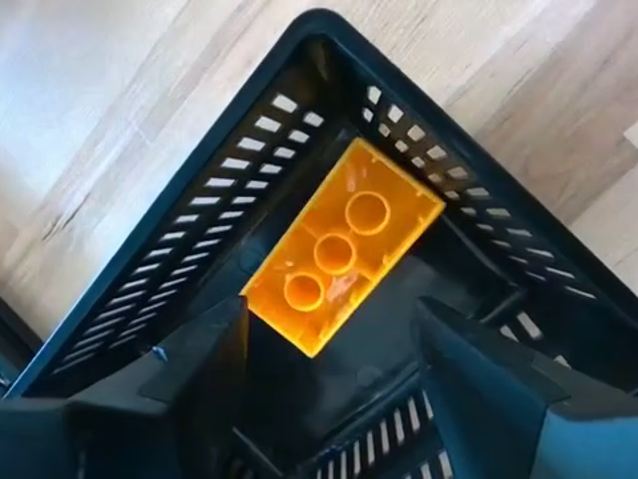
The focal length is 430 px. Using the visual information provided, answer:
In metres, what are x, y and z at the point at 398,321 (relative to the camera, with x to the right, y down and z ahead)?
(0.028, 0.030, 0.157)

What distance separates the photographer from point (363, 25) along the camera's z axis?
0.463 ft

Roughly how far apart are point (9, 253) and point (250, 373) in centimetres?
12.2

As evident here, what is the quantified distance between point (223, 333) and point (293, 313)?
57 millimetres

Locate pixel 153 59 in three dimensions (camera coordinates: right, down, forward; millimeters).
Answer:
(-61, -66, 156)

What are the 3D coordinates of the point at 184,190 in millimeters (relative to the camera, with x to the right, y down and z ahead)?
(-34, -12, 106)

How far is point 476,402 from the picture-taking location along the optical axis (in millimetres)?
80

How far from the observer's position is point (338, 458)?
163 mm

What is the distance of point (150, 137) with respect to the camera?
0.532ft

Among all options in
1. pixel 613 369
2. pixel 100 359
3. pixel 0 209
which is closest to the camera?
pixel 613 369

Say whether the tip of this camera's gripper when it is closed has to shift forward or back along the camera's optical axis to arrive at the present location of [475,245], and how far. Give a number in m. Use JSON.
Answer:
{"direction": "forward", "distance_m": 0.036}

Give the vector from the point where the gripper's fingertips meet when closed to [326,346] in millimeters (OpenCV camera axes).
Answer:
(-2, 21, 54)

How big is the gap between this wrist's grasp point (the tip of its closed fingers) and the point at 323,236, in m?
0.031

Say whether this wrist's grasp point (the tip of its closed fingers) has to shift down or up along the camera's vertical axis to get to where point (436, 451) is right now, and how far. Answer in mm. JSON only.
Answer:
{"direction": "down", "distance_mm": 42}

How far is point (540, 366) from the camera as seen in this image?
72 millimetres

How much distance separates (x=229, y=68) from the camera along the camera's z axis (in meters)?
0.152

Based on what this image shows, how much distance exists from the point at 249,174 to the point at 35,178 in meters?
0.109

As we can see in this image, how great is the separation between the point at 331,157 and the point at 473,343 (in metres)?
0.087

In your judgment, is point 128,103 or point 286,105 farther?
point 128,103

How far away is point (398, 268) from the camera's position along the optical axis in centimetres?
15.3

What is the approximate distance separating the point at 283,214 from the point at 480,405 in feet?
0.317

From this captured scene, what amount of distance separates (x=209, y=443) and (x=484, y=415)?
5.0 cm

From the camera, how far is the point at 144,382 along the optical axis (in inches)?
2.43

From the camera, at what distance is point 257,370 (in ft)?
0.560

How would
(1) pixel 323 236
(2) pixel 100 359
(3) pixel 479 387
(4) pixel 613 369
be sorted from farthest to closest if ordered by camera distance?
(2) pixel 100 359, (1) pixel 323 236, (4) pixel 613 369, (3) pixel 479 387

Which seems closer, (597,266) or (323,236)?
(597,266)

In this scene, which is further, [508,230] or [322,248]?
[322,248]
